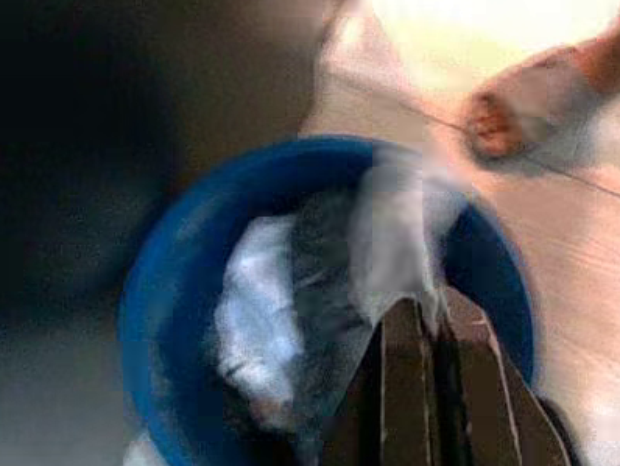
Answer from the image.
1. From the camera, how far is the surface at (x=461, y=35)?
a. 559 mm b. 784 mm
b. 784 mm
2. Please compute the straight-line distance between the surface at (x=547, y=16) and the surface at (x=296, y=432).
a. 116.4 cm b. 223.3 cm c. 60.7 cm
c. 60.7 cm
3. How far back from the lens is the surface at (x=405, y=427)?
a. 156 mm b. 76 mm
b. 76 mm
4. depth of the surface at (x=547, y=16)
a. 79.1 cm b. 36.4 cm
a. 79.1 cm
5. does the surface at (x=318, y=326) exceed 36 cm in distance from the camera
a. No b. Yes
b. Yes
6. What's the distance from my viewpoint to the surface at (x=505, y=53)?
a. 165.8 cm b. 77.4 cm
b. 77.4 cm
